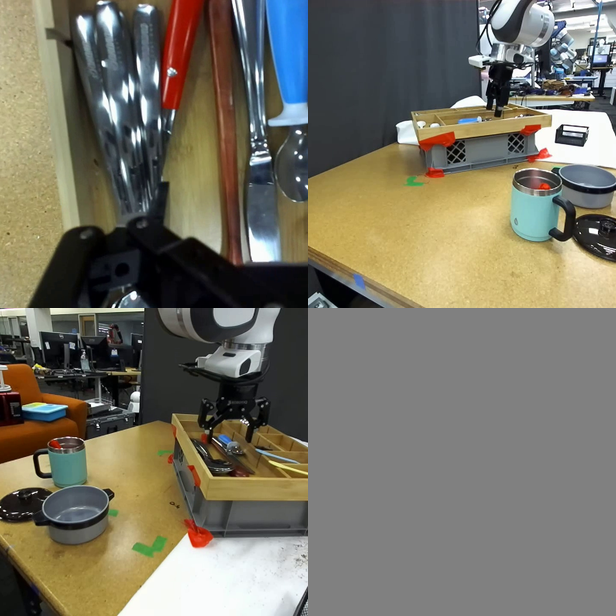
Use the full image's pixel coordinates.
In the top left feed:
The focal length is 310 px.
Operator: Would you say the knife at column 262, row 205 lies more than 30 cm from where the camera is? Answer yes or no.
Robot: no
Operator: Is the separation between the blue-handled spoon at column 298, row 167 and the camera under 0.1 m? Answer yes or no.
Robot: no
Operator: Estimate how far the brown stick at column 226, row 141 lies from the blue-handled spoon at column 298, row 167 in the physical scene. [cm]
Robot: About 4.2 cm, straight-line.
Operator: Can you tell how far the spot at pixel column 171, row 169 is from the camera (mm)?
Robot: It's 182 mm away.
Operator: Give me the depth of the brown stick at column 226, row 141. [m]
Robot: Approximately 0.167 m.
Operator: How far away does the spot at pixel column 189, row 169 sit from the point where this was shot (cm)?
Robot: Maybe 18.1 cm.
